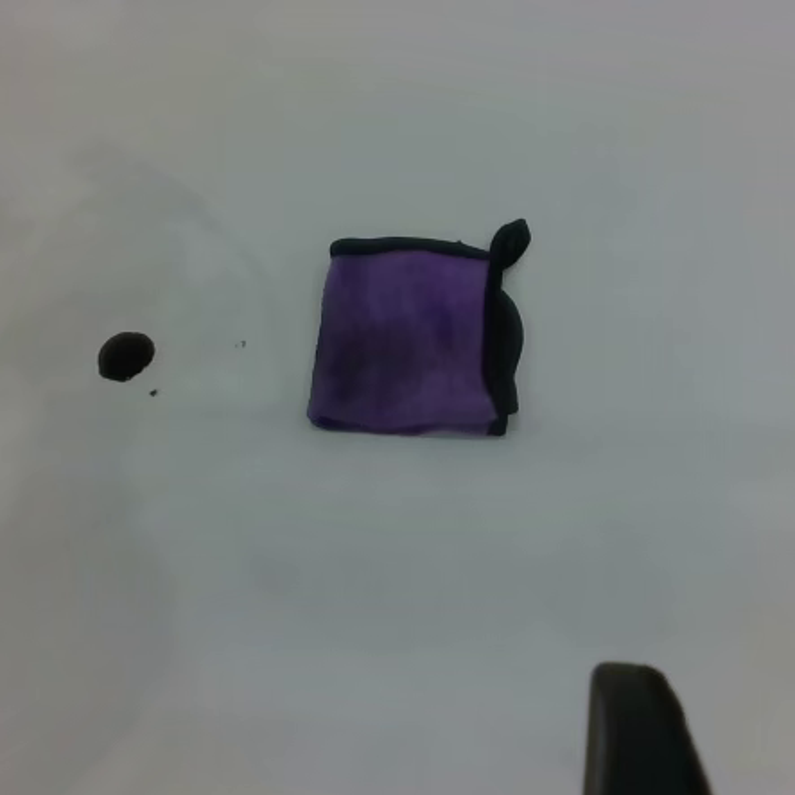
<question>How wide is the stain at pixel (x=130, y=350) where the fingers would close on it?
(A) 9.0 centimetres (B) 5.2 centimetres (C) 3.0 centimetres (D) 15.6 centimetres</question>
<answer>C</answer>
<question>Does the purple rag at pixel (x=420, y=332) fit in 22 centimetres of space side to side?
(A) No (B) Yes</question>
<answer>B</answer>
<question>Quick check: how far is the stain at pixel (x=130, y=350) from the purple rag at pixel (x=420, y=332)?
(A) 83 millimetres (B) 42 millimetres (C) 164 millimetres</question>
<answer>C</answer>
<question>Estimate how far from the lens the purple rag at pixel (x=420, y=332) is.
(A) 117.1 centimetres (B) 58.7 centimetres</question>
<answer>B</answer>
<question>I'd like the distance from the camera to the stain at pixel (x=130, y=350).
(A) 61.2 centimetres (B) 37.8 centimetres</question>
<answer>A</answer>
